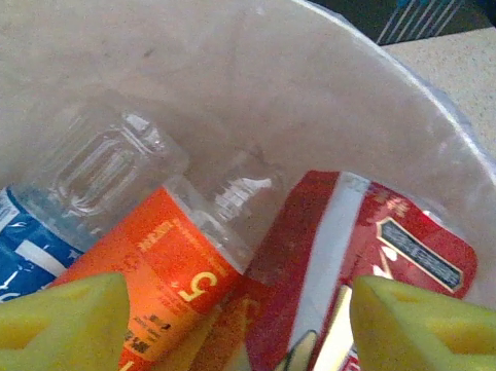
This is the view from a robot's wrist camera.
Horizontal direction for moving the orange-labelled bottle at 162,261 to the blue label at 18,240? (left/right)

Left.

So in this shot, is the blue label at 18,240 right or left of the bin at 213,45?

Left.

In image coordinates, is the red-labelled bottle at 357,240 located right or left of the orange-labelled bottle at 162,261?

Right.

